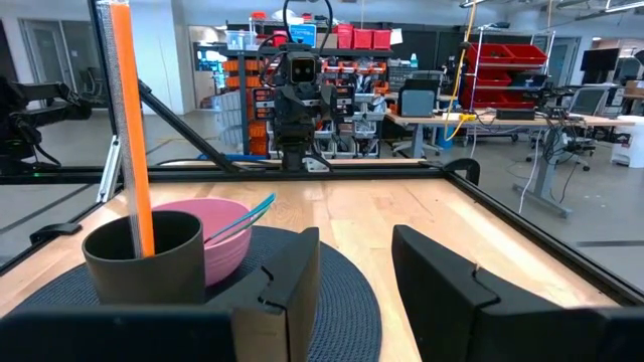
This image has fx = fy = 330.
### To get the tool pointing straight at the cup located at 142,263, which way do I go and by how much?
[a] 12.3 cm to the right, then 6.2 cm down
[b] 12.3 cm to the left, then 6.2 cm up
[c] 12.3 cm to the right, then 6.2 cm up
[d] 12.3 cm to the left, then 6.2 cm down
d

### Tell me whether the jaws would still fall short of the cup located at 142,263 once pushed 9 cm along their axis.
[a] No
[b] Yes
a

